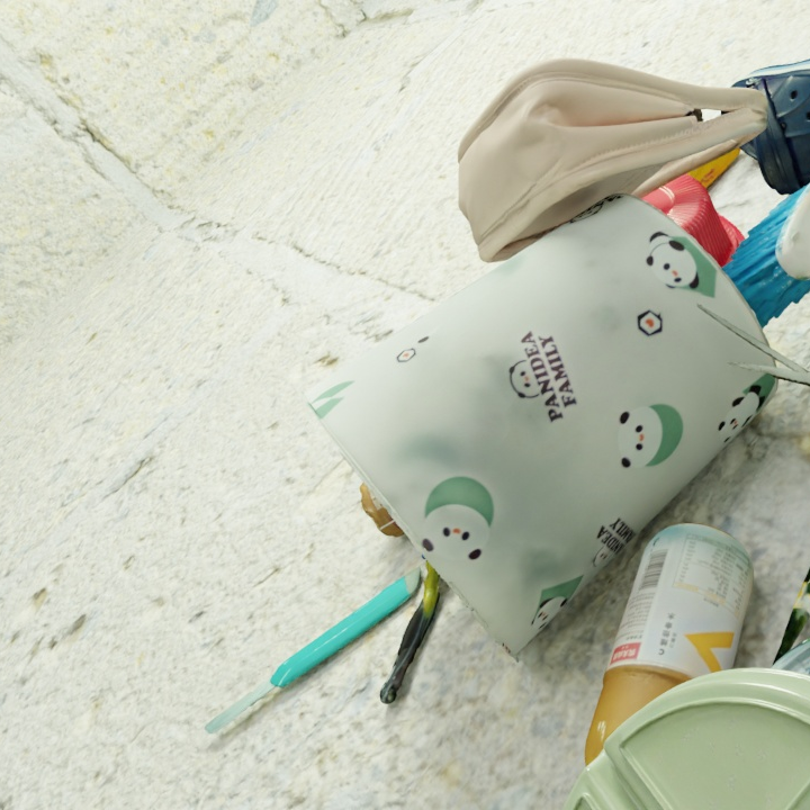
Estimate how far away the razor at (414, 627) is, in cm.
78.3
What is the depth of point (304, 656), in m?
0.829
